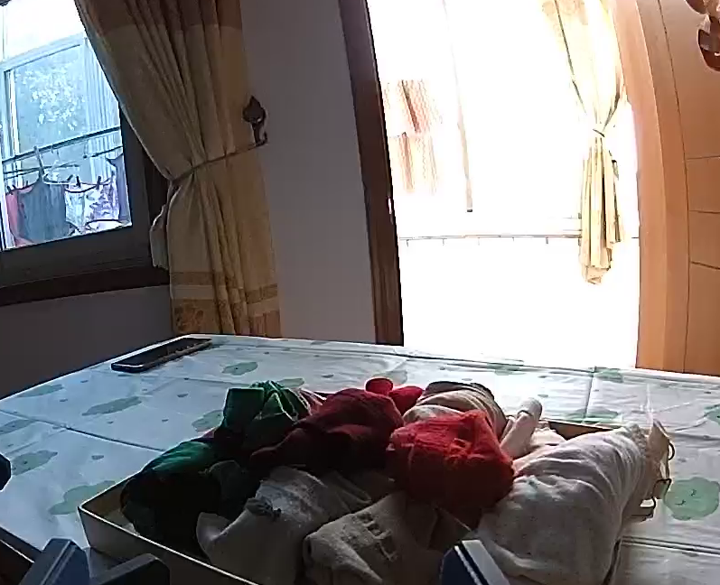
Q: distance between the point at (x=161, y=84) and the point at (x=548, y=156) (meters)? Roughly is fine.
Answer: 2.5 meters.
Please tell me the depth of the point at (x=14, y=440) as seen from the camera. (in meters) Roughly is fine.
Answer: 0.5 meters.
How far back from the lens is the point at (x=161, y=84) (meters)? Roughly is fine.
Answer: 1.3 meters.
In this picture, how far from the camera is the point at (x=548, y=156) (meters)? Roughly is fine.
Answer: 3.1 meters.
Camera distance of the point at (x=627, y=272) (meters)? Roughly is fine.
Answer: 3.1 meters.
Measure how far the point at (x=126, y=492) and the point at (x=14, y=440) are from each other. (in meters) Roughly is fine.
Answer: 0.3 meters.
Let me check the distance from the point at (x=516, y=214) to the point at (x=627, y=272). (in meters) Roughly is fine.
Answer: 0.8 meters.
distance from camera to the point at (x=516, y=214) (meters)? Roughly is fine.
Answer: 3.2 meters.
